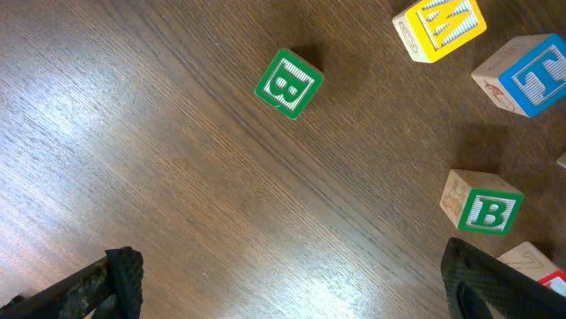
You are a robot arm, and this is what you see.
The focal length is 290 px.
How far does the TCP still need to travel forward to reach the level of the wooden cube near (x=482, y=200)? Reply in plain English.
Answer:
Approximately 7.3 cm.
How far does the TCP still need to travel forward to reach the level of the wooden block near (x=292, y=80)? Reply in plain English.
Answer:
Approximately 9.6 cm.
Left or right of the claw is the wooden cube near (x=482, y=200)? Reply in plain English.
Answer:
Right, I think.
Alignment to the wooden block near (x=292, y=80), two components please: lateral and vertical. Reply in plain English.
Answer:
0.5 cm right and 4.1 cm up to line up with the wooden block near (x=292, y=80).
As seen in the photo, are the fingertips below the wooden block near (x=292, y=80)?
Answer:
Yes.
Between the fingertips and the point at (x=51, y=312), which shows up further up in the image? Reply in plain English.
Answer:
The fingertips are further up in the image.
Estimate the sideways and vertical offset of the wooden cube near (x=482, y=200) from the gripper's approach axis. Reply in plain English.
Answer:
To center the wooden cube near (x=482, y=200) on the tool axis, the gripper moves 12.1 cm right and 2.6 cm down.
